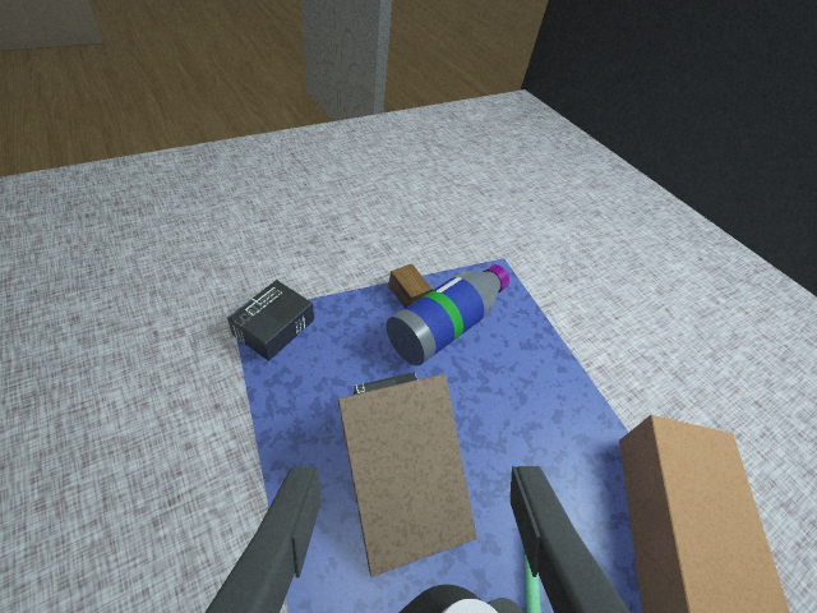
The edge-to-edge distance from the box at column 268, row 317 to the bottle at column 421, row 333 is 8 centimeters.
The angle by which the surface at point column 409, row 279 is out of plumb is 90°.
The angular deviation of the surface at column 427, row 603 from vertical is 22°.
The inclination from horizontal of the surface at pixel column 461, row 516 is 35°.
